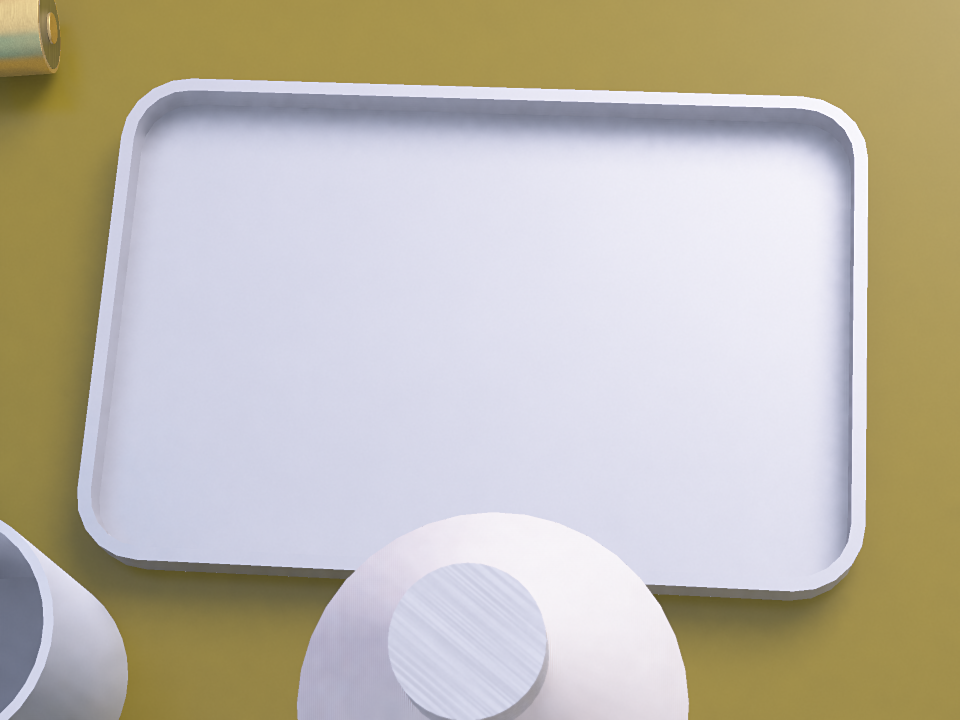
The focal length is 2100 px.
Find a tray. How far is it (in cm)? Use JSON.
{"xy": [483, 329], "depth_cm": 74.0}
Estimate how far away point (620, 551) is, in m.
0.713
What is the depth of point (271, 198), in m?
0.761
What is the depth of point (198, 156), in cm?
76.8
